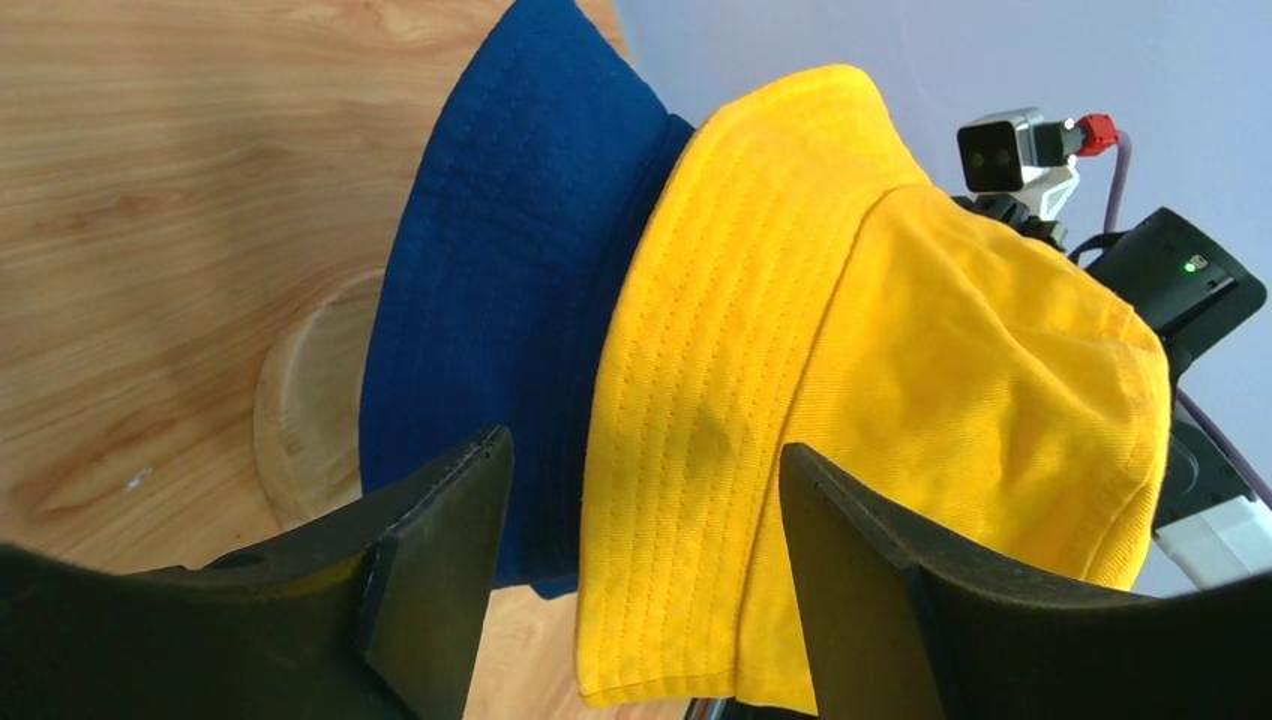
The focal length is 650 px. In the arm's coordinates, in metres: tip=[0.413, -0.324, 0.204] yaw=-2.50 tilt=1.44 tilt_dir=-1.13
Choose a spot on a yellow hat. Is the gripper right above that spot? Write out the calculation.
Yellow hat: pixel (845, 321)
Spot straight below the gripper: (604, 454)
Offset right in the picture ≈ 0.027 m
Offset up in the picture ≈ 0.033 m
Picture right, in the arm's axes = (cos(yaw), sin(yaw)) = (cos(-2.50), sin(-2.50)) = (-0.801, -0.598)
Picture up, in the arm's axes = (-sin(yaw), cos(yaw)) = (0.598, -0.801)
Move = offset right * picture right + offset up * picture up = 0.027 * (-0.801, -0.598) + 0.033 * (0.598, -0.801) = (-0.002, -0.043) m
New position = tip + move = (0.413, -0.324) + (-0.002, -0.043) = (0.411, -0.367) m
Distance to move = sqrt((-0.002)^2 + (-0.043)^2) = 0.043 m
Lined up (within 0.02 m)? 0.043 >= 0.02, so no
